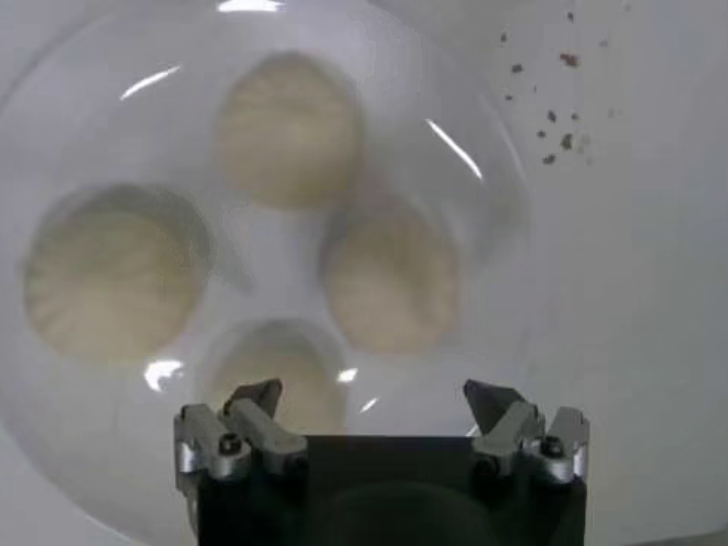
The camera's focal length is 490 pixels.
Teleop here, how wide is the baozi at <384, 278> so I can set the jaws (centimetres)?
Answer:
Something like 8.5 centimetres.
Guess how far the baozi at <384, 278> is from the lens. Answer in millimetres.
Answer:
That's 306 millimetres.
